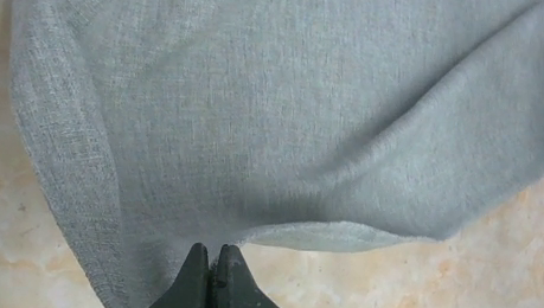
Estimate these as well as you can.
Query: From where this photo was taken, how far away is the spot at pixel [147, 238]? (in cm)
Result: around 24.0 cm
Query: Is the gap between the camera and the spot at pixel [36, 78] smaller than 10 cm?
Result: no
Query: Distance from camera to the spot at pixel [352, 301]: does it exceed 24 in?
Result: no
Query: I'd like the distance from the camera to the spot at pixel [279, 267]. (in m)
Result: around 0.299 m
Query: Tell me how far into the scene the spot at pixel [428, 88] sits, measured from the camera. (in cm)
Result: around 37.3 cm
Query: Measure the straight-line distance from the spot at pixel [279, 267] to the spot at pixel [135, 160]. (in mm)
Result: around 109 mm
